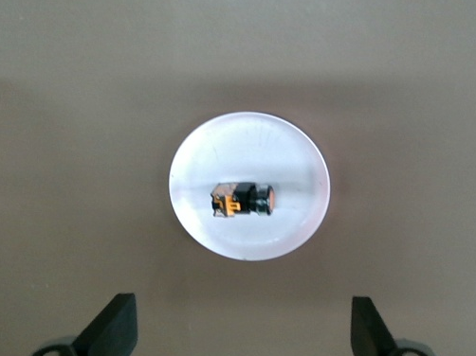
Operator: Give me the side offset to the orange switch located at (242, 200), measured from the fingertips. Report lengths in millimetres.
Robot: 19 to the left
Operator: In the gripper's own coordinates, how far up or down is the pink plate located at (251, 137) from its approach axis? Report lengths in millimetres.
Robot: 69 up
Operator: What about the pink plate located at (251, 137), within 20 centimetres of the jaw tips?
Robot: No
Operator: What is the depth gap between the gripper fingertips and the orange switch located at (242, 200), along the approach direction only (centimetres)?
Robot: 24.4
